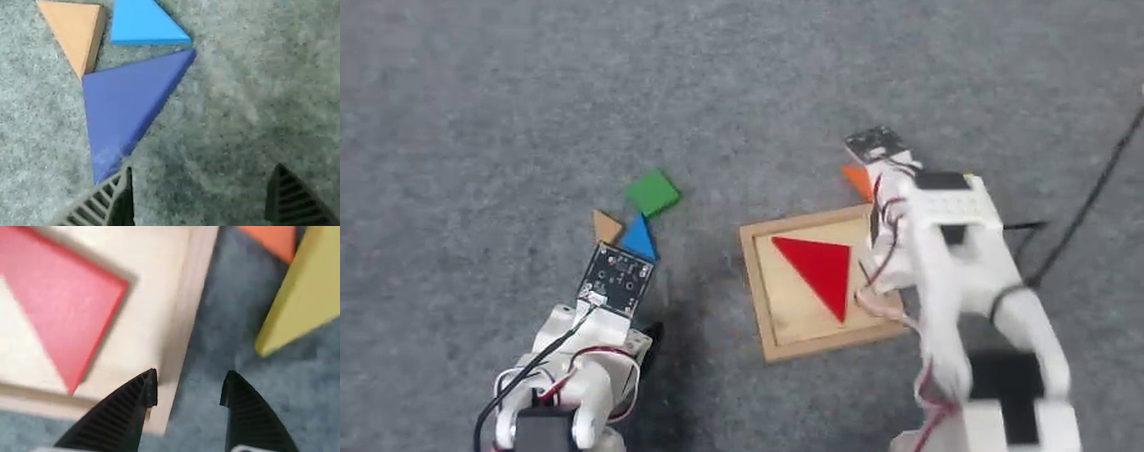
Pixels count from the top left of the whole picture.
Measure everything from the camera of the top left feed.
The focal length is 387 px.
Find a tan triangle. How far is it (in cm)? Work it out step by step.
Pixel: (75, 32)
Edge pixels: (57, 40), (105, 13)
Size in the image = √((105 − 57)² + (40 − 13)²) = 55 px
True size ≈ 2.2 cm
Distance = focal length × true size ÷ size in the image = 387 × 2.2 ÷ 55 = 15.5 cm
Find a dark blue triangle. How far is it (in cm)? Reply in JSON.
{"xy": [125, 102], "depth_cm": 13.6}
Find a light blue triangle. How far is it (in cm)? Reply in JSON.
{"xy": [141, 16], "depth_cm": 14.5}
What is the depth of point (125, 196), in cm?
11.1
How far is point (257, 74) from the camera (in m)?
0.14
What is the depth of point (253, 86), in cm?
13.5
